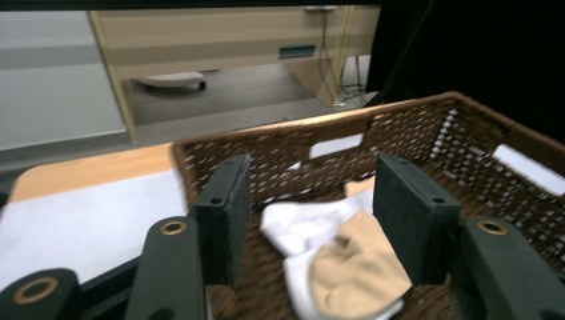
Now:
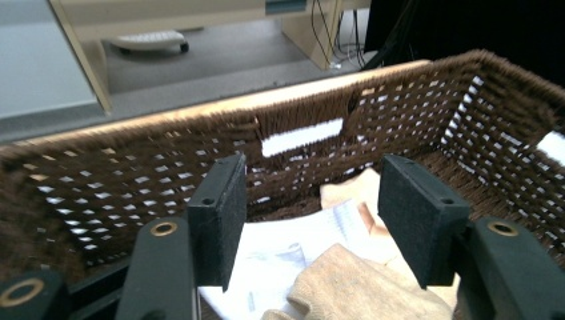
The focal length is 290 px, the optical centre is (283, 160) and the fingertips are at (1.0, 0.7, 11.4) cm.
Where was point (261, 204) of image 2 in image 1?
[305, 194]
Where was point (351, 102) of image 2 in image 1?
[368, 123]
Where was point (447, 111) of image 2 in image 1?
[433, 133]
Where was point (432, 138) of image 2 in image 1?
[424, 153]
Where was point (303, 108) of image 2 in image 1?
[338, 125]
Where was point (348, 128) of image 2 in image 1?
[365, 141]
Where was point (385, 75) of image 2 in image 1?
[390, 106]
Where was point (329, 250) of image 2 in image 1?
[359, 212]
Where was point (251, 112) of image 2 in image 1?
[308, 126]
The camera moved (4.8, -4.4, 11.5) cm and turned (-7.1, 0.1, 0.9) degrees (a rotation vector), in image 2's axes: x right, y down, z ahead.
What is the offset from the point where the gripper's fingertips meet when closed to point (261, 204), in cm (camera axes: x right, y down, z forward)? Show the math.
Match in image 1: (305, 194)
Lens distortion: small
Corrected for the turn = (305, 194) rotated by (7.1, -0.1, -0.9) degrees = (305, 158)
Shift in y = 158 − 204 = -46 px
Pixels from centre = 158 − 160 = -2 px
Depth = (focal length × move down − pixels from centre × move ahead) / shift = (290 × (-4.4) − (-2) × 11.5) / (-46) = (-1276 − (-23)) / (-46) = -1253 / (-46) = 27.2 cm
Right of the camera = (x − centre x) × depth / focal length = (261 − 283) × 27.2 / 290 = -2.1 cm
Down from the camera = (y − centre y) × depth / focal length = (204 − 160) × 27.2 / 290 = 4.1 cm
From the fingertips = (right, down, depth) − fingertips = (-2.1, 4.1, 27.2) − (1.0, 0.7, 11.4) = (-3.1, 3.4, 15.8) cm
Between the fingers? no
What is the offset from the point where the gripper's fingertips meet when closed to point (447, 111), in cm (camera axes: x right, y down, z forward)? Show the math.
Match in image 1: (433, 133)
Lens distortion: small
Corrected for the turn = (433, 133) rotated by (7.1, -0.1, -0.9) degrees = (435, 94)
Shift in y = 94 − 111 = -17 px
Pixels from centre = 94 − 160 = -66 px
Depth = (focal length × move down − pixels from centre × move ahead) / shift = (290 × (-4.4) − (-66) × 11.5) / (-17) = (-1276 − (-759)) / (-17) = -517 / (-17) = 30.4 cm
Right of the camera = (x − centre x) × depth / focal length = (447 − 283) × 30.4 / 290 = 17.2 cm
Down from the camera = (y − centre y) × depth / focal length = (111 − 160) × 30.4 / 290 = -5.1 cm
From the fingertips = (right, down, depth) − fingertips = (17.2, -5.1, 30.4) − (1.0, 0.7, 11.4) = (16.2, -5.8, 19.0) cm
Between the fingers? no
